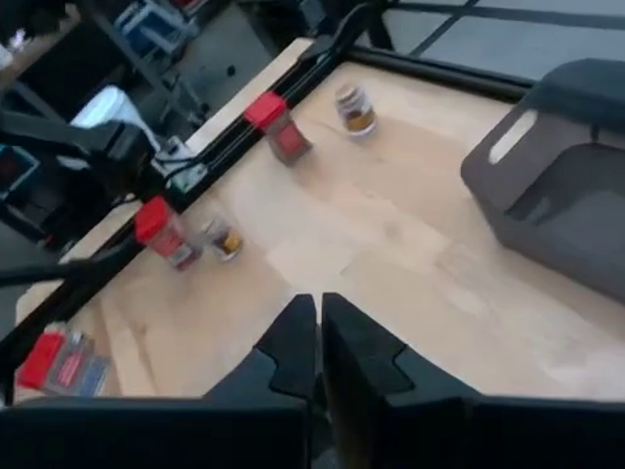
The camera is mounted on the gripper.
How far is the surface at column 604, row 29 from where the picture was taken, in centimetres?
The depth of the surface at column 604, row 29 is 163.2 cm.

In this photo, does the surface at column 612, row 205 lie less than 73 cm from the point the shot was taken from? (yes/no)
yes

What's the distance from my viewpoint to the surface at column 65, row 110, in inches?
The camera sees the surface at column 65, row 110 at a depth of 95.8 in.

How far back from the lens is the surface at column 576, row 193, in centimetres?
The depth of the surface at column 576, row 193 is 36.6 cm.

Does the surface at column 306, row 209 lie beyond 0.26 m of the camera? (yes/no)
yes

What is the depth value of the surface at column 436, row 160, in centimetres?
In camera coordinates, the surface at column 436, row 160 has a depth of 46.3 cm.

